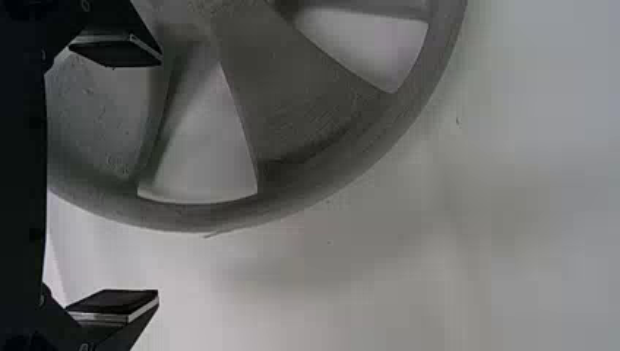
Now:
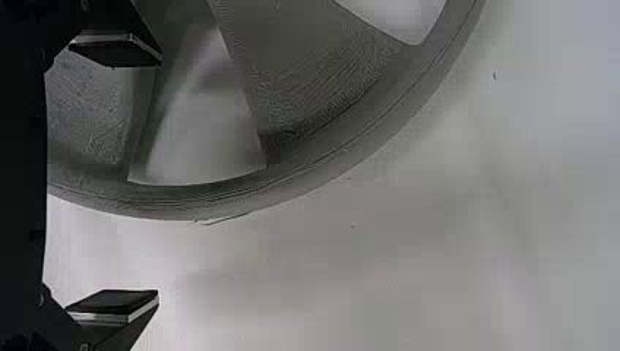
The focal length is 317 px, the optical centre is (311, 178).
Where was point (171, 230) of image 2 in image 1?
[175, 239]
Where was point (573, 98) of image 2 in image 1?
[521, 143]
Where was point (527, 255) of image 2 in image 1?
[474, 273]
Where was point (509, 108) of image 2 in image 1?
[467, 149]
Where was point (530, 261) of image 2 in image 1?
[477, 278]
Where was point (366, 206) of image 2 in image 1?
[342, 227]
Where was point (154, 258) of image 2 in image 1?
[159, 263]
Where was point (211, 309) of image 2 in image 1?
[207, 308]
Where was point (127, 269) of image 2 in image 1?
[136, 272]
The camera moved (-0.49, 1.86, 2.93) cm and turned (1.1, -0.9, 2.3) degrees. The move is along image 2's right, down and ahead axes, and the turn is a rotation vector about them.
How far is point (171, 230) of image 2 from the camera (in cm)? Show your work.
Same point in image 1: (175, 239)
Lens distortion: small
With the camera's turn undone = (175, 239) rotated by (-1.1, 0.9, -2.3) degrees = (183, 250)
Disparity in y = 250 - 230 = 20 px
Pixels from centre = 250 - 178 = 72 px
Depth = (focal length * move down - pixels from centre * move ahead) / disparity = (317 * 1.86 - 72 * 2.93) / 20 = (589.62 - 210.96) / 20 = 378.66 / 20 = 18.9 cm
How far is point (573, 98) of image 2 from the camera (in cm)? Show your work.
Same point in image 1: (521, 143)
Lens distortion: small
With the camera's turn undone = (521, 143) rotated by (-1.1, 0.9, -2.3) degrees = (526, 140)
Disparity in x = 526 - 573 = -47 px
Pixels from centre = 526 - 311 = 215 px
Depth = (focal length * move right - pixels from centre * move ahead) / disparity = (317 * (-0.49) - 215 * 2.93) / (-47) = (-155.33 - 629.95) / (-47) = -785.28 / (-47) = 16.7 cm
